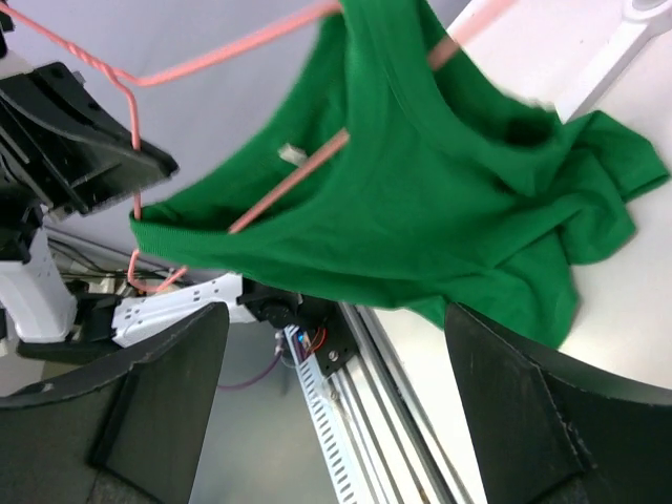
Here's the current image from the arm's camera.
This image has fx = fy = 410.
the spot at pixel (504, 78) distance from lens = 57.1 centimetres
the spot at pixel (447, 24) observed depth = 72.9 centimetres
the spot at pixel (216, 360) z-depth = 13.7 centimetres
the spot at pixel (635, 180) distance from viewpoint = 39.5 centimetres
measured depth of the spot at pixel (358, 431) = 52.6 centimetres
